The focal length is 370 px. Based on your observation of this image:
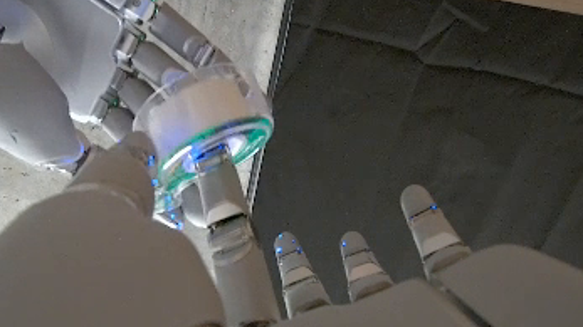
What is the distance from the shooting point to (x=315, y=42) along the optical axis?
924 mm

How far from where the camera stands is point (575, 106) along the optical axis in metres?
0.571

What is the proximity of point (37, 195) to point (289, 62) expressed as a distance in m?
0.647

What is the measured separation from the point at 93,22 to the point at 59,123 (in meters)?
0.058

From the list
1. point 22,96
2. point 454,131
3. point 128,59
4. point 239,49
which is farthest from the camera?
point 239,49

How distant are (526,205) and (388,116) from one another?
283 millimetres

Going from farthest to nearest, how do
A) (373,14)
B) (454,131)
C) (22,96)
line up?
(373,14), (454,131), (22,96)

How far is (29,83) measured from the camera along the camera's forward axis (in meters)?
0.174

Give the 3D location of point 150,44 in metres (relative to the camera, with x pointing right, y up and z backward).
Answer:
(-0.085, 0.064, -0.228)

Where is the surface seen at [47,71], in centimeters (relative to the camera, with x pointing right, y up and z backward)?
(-13.1, 4.5, -19.9)

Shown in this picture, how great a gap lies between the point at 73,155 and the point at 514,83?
64.0 centimetres

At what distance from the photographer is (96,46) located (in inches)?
8.21

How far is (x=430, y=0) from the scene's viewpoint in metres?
0.731

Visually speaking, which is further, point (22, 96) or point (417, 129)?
point (417, 129)

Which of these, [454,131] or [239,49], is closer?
[454,131]

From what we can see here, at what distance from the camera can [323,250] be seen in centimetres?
88.1

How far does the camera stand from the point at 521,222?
60.1cm

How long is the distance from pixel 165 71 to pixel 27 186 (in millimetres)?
699

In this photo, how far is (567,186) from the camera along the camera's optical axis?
56.6 centimetres

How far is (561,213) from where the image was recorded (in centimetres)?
56.6

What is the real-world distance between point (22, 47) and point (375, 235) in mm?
699

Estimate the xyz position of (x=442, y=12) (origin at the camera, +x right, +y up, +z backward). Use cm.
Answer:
(25.6, 23.2, -71.3)
